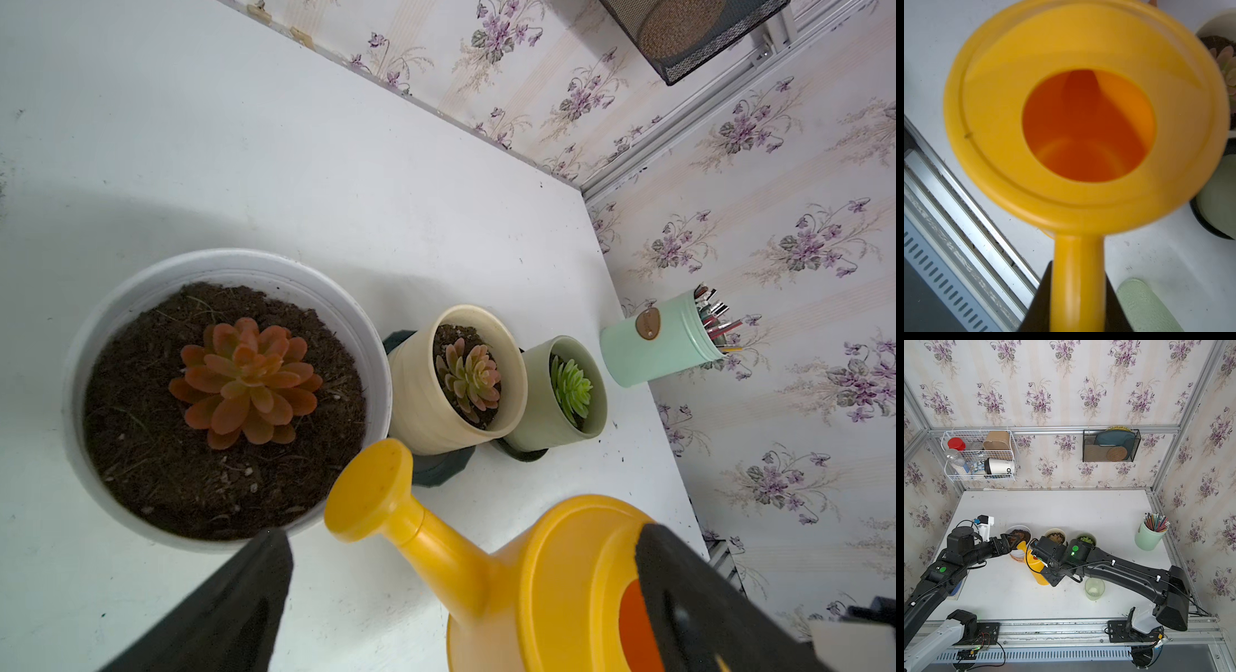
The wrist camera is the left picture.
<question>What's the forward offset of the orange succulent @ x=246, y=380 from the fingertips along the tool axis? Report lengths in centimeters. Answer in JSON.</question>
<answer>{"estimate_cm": 8}</answer>
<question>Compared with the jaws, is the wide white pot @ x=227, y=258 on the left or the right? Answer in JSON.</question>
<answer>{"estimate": "left"}</answer>
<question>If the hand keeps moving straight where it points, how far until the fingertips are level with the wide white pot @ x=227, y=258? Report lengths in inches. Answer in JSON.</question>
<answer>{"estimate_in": 5}</answer>
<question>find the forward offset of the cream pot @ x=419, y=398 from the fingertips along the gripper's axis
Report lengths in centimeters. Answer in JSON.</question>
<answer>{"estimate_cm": 16}</answer>
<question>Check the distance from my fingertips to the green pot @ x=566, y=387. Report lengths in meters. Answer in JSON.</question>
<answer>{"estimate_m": 0.30}</answer>
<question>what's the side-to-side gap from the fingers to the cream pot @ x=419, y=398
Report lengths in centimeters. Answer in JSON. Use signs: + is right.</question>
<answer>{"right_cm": -3}</answer>
